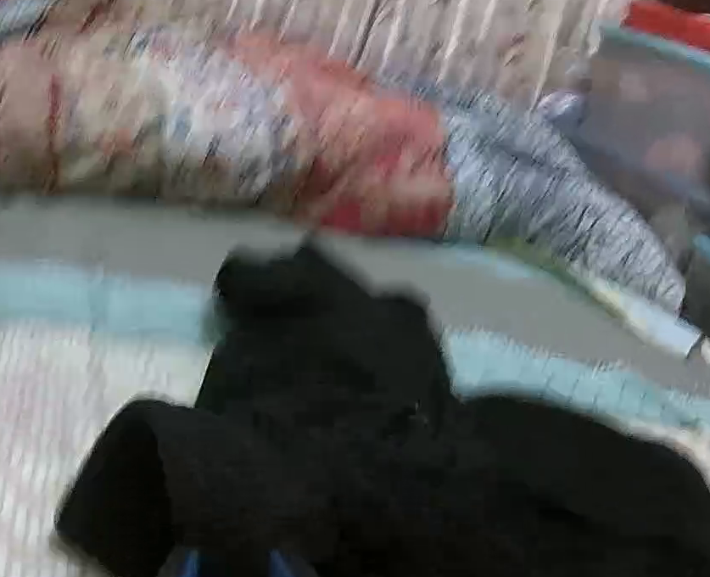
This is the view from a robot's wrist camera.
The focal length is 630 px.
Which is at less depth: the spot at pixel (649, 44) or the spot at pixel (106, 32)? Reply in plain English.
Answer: The spot at pixel (106, 32) is closer to the camera.
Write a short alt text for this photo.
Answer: Blurry view of dark fabric near patterned cloth bundles
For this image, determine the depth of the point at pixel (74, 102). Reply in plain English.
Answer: Approximately 56.2 centimetres.
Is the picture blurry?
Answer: Yes, it is.
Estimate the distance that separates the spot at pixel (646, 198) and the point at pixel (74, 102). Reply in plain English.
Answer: Straight line: 108.0 centimetres.
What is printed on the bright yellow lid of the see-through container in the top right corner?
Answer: The lid there is red, not yellow, and no print is readable.
